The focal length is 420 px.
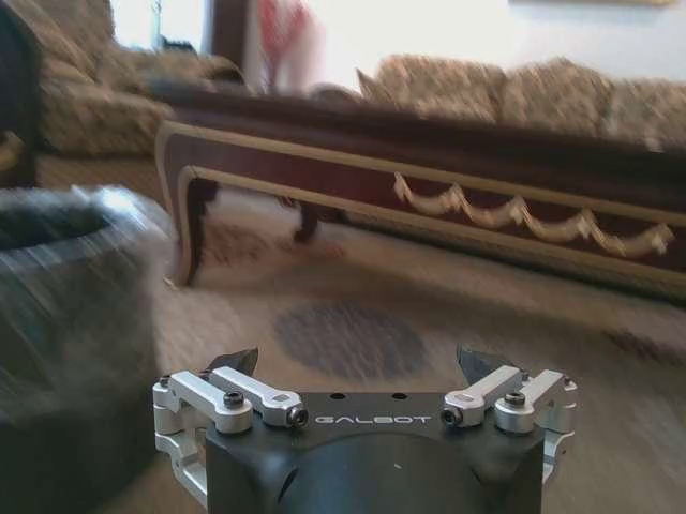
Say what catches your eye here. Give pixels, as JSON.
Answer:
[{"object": "bin", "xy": [64, 322]}]

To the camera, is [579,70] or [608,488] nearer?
[608,488]

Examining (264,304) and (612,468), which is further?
(264,304)

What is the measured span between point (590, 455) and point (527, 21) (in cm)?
251.7

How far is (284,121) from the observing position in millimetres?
865

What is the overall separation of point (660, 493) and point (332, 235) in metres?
1.46

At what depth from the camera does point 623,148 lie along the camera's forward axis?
633 mm

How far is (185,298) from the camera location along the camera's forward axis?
1044 millimetres

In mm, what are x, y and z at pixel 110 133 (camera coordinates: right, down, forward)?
(-694, -387, 1276)

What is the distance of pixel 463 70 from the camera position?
2334 mm

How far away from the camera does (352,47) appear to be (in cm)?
282.4

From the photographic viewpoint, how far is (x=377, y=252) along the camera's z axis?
5.728 feet

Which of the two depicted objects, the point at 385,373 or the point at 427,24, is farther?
the point at 427,24

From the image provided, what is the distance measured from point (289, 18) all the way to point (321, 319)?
2.58 m

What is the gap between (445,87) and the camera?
7.714 feet

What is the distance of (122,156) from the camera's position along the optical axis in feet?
4.54

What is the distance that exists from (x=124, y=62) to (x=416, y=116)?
1561 millimetres

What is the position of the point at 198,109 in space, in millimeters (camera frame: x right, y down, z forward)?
(-312, -338, 941)
